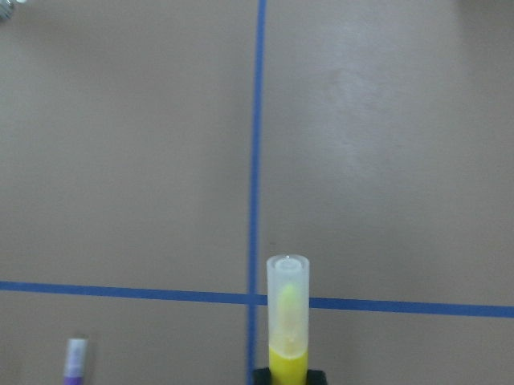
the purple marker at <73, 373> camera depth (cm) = 39.2
